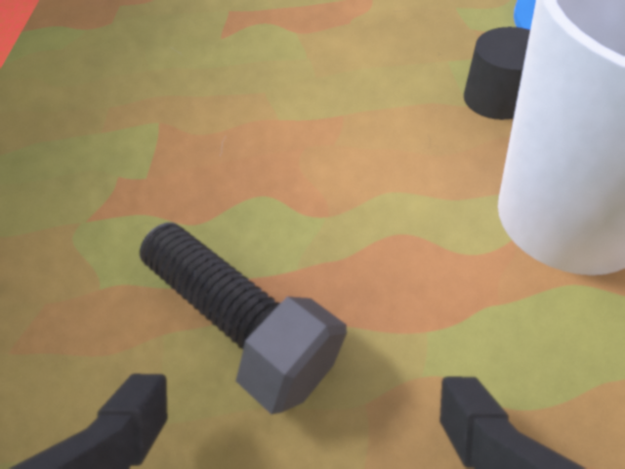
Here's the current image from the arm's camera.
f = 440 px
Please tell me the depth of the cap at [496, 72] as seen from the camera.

193 mm, roughly.

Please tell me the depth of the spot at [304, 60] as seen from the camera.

253 mm, roughly.

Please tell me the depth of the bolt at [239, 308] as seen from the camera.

139 mm, roughly.

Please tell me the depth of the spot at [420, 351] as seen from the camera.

151 mm, roughly.

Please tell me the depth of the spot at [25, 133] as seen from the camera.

236 mm, roughly.

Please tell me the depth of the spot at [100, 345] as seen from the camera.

162 mm, roughly.

